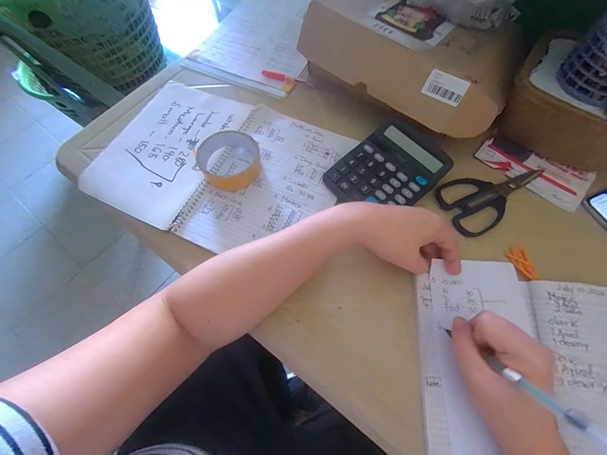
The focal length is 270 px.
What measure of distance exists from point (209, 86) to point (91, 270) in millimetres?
1040

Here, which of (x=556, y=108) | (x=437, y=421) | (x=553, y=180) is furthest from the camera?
(x=553, y=180)

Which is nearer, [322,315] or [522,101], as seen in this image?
[322,315]

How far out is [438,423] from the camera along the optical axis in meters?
0.271

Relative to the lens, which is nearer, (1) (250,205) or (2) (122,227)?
(1) (250,205)

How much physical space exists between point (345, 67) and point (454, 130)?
17.9cm

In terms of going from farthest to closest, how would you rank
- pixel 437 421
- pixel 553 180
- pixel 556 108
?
1. pixel 553 180
2. pixel 556 108
3. pixel 437 421

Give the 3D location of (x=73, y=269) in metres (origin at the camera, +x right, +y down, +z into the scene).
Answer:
(-0.936, 0.173, 1.090)

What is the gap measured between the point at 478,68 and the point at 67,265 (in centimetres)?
145.1

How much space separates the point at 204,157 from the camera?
386 millimetres

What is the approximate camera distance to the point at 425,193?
14.36 inches

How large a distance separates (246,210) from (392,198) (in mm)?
200

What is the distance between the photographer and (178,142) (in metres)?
0.428

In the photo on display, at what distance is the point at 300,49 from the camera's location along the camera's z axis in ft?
1.361

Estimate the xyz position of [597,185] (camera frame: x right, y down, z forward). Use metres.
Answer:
(0.414, -0.060, 0.376)

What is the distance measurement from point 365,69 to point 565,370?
1.408 feet

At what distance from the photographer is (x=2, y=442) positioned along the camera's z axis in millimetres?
150

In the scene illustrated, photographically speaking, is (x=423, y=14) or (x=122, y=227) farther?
(x=122, y=227)

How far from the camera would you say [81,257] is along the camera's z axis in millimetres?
1099

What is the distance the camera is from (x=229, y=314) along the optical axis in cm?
27.3

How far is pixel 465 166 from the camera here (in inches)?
15.50

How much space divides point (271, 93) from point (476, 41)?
314mm

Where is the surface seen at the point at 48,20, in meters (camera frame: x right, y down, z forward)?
(-0.571, -0.463, 0.599)
